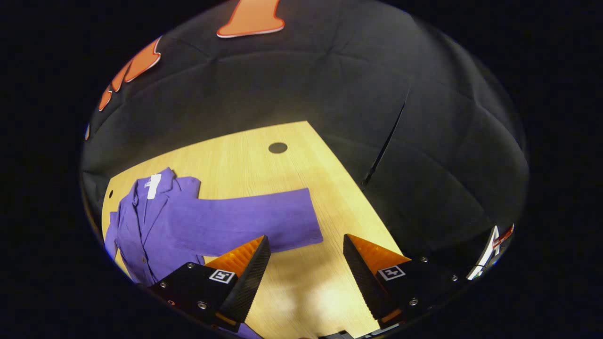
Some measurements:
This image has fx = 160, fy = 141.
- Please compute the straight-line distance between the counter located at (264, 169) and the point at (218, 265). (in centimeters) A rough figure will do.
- 30 centimeters
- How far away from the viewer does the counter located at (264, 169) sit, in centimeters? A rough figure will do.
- 36 centimeters
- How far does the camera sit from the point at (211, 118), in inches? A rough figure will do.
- 15 inches
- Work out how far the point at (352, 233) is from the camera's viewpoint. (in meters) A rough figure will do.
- 0.25 meters
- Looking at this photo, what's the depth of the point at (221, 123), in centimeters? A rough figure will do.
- 41 centimeters
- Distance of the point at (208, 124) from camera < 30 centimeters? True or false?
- False
